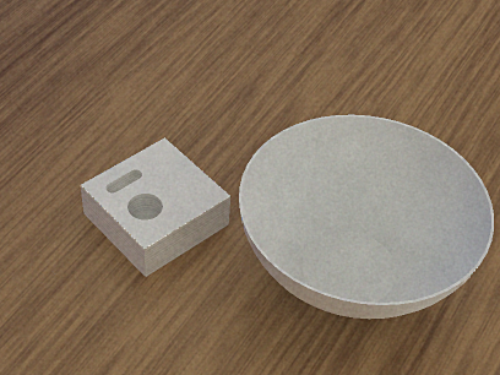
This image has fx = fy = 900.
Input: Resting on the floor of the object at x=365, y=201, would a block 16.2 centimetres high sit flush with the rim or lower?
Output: No.
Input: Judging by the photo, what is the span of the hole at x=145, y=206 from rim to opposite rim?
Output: 2.7 centimetres.
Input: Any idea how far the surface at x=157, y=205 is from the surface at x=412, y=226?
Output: 19.8 centimetres.
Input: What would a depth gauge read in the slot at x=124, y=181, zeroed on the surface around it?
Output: 0.9 centimetres.
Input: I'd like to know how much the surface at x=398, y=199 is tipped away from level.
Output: 50 deg.
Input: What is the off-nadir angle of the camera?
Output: 43 deg.
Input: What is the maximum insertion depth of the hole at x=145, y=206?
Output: 2.0 centimetres.
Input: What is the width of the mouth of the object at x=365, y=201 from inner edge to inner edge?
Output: 17.4 centimetres.
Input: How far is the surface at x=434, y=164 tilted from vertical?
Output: 21 deg.
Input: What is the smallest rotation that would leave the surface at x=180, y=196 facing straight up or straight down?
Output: 0 deg.
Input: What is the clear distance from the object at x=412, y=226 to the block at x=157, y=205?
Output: 2.7 centimetres.
